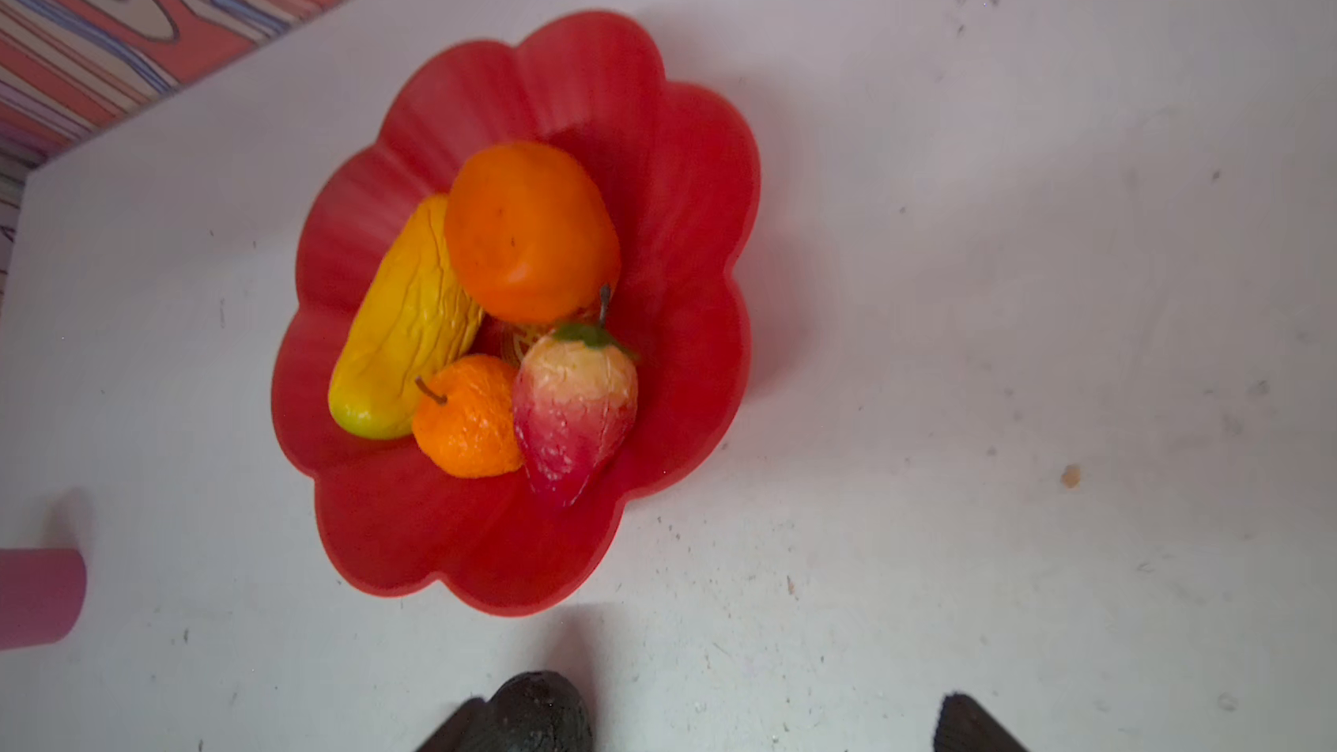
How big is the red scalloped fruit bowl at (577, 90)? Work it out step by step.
Actual size ≈ 24.8 cm
Edge pixels: (473, 605), (568, 15)
Apparent size = √((568 - 473)² + (605 - 15)²) = 598 px
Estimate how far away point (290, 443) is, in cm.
26.2
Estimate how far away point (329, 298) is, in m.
0.286
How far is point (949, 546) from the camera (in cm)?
20.4
